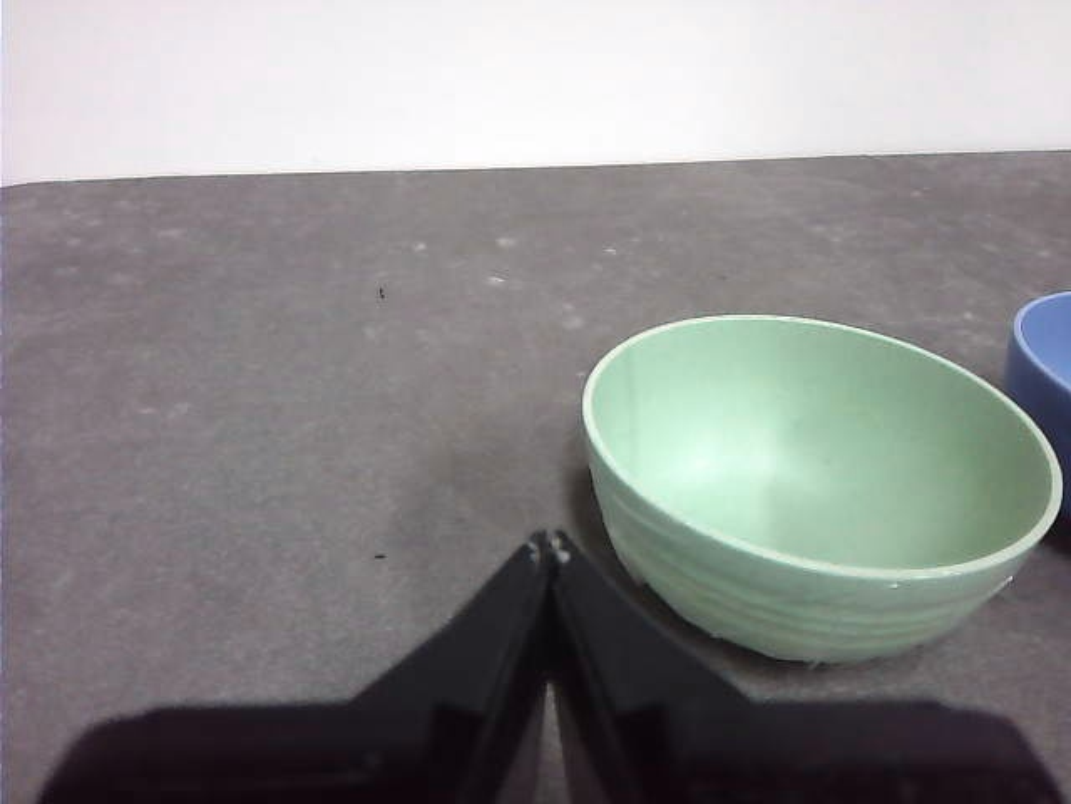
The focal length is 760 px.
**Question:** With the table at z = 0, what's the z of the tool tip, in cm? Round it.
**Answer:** 12

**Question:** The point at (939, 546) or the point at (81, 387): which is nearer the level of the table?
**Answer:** point at (81, 387)

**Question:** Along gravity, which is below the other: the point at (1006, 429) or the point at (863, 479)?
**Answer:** point at (863, 479)

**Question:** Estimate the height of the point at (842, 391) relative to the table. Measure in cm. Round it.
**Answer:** 5

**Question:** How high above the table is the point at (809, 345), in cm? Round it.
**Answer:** 7

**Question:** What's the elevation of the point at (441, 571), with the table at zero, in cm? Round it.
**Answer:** 0

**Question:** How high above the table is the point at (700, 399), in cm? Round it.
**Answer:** 4

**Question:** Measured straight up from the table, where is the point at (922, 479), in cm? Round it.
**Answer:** 4

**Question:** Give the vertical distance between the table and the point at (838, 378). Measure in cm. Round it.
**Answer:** 6

